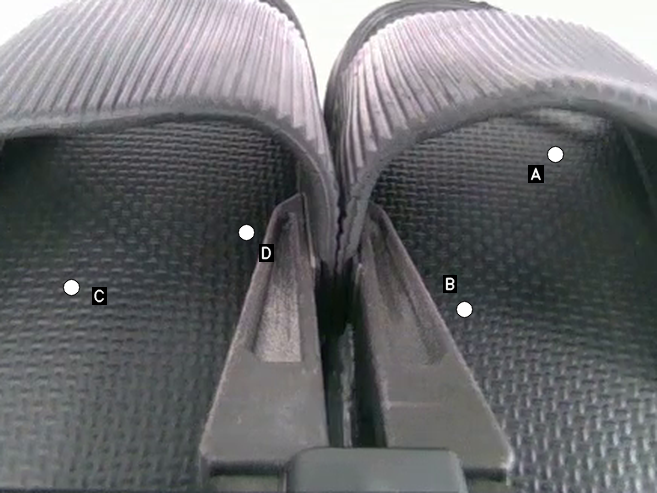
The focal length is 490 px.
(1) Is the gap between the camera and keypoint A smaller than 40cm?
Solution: Yes
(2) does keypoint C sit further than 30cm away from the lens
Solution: No
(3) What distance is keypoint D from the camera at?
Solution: 14.8cm
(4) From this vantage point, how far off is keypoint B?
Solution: 14.5cm
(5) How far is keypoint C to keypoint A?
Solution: 16.0cm
